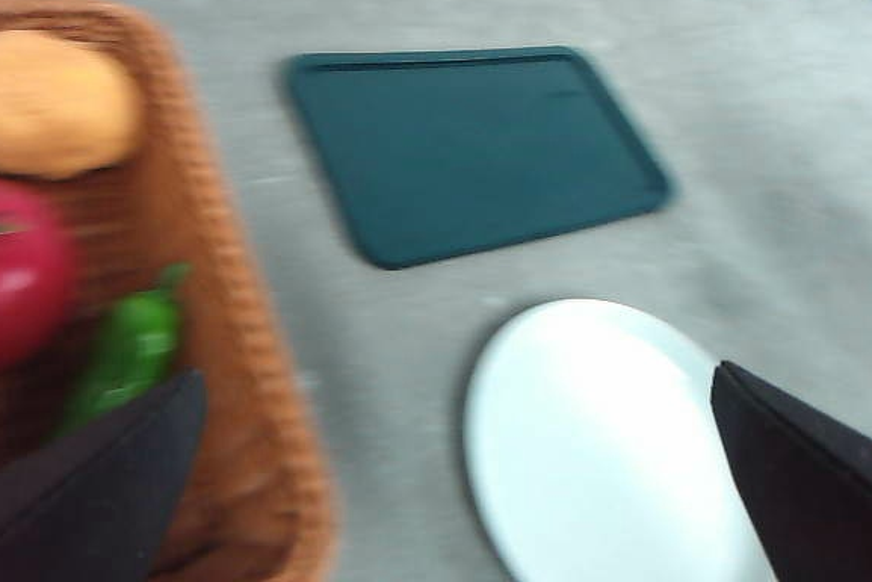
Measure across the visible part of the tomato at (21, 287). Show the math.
Actual size ≈ 6.8 cm
Opposite edges: (21, 185), (21, 359)
Apparent size = 359 - 185 = 174 px
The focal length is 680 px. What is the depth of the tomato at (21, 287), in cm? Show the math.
Distance from the camera = focal length × actual size / apparent size = 680 × 6.8 / 174 = 26.6 cm
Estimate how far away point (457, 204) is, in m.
0.437
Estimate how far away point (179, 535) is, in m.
0.277
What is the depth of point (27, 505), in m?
0.080
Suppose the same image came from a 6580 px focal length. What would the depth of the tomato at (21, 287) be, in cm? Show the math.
Distance from the camera = focal length × actual size / apparent size = 6580 × 6.8 / 174 = 257.1 cm
